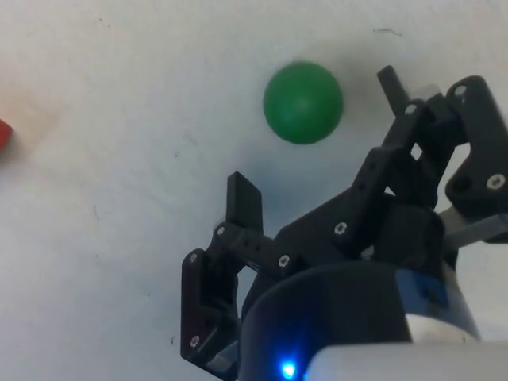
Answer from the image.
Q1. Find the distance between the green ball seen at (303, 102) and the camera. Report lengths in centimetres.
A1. 24.9cm

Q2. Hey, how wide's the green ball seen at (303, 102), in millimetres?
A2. 43mm

